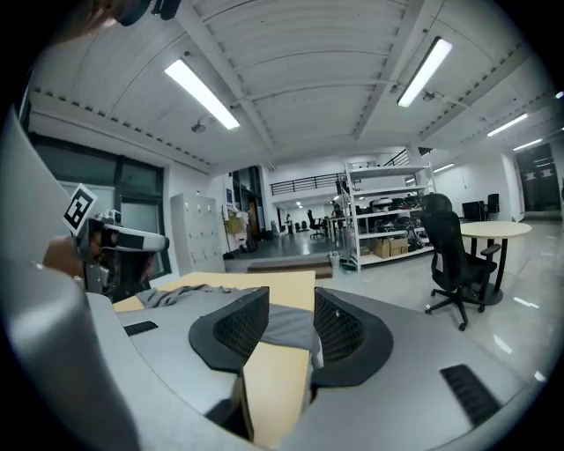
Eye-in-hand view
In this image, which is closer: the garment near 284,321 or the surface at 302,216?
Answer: the garment near 284,321
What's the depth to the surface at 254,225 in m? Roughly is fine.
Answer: about 4.8m
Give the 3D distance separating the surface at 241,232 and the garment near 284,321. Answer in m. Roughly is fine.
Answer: about 4.1m
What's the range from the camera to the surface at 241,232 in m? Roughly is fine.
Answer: about 4.1m
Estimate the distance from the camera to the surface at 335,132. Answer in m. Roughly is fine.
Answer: about 2.5m
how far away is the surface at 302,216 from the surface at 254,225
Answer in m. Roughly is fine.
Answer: about 1.8m
